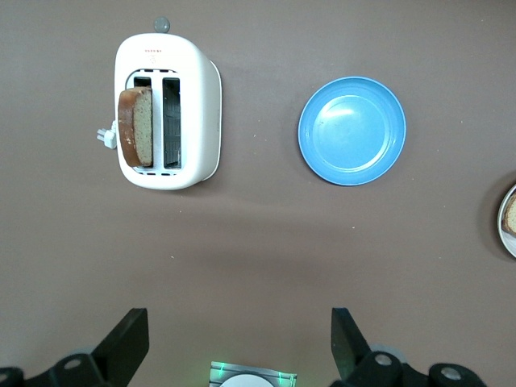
Query: When the blue plate @ [351, 122] is dragged toward the photo's centre, which side of it leads, left or right?
Result: left
Query: Dragging the blue plate @ [351, 122] to the right in the image: away from the centre or toward the centre?
Result: away from the centre
